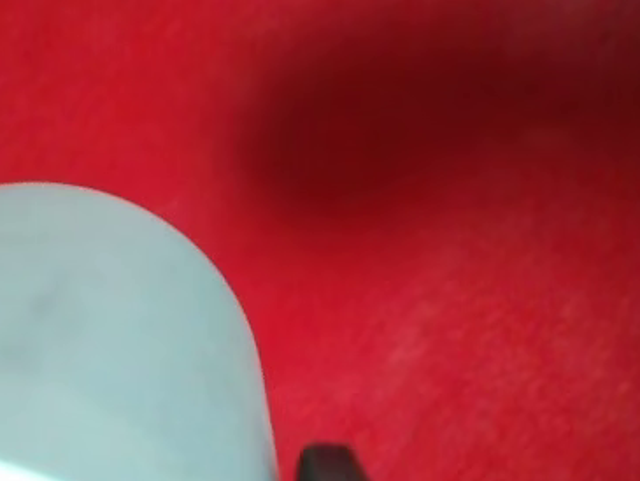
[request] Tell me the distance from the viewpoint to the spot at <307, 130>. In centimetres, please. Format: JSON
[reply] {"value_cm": 31.2}
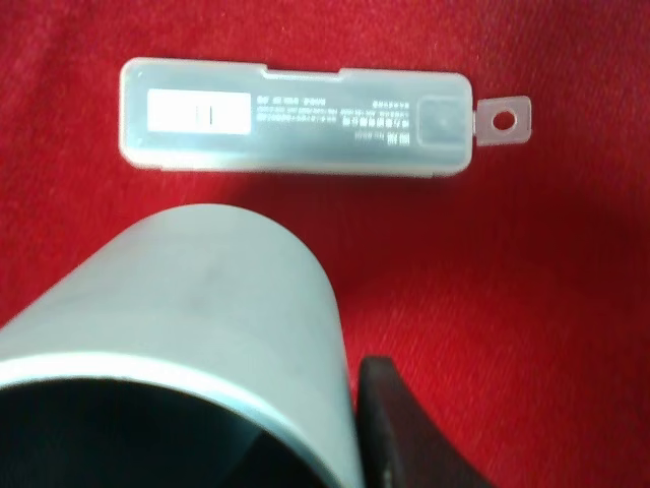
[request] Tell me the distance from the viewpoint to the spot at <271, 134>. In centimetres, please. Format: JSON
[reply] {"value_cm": 21.3}
